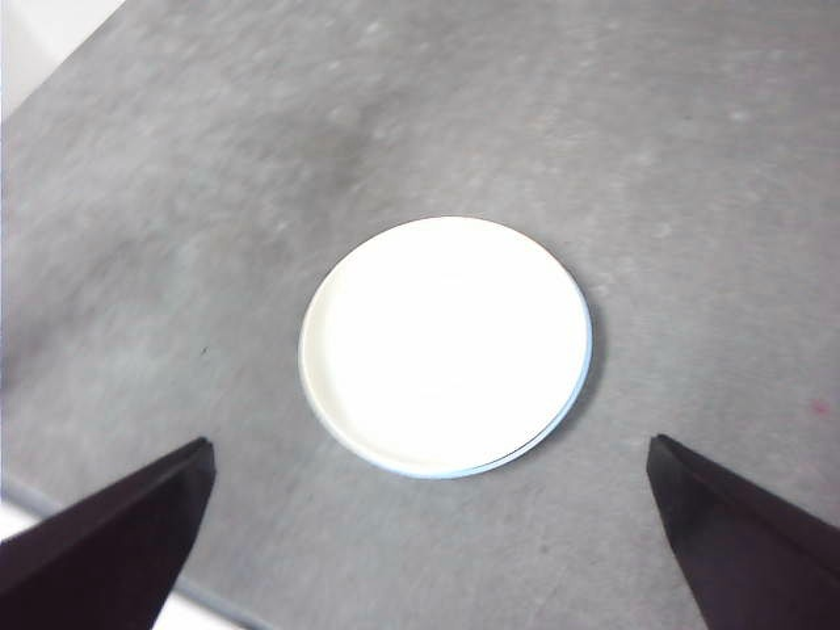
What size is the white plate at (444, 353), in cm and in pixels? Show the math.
Real size ~ 20.7 cm
Edges: (346, 445), (543, 248)
Size in pixels = sqrt((543 - 346)**2 + (445 - 248)**2) = 279 px
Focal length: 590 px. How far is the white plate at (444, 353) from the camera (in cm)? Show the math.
Depth = focal length * real size / size in pixels = 590 * 20.7 / 279 = 43.8 cm
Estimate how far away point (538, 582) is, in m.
0.356
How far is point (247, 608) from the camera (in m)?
0.384
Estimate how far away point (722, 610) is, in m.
0.097
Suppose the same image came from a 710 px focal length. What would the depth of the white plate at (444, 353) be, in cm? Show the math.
Depth = focal length * real size / size in pixels = 710 * 20.7 / 279 = 52.7 cm
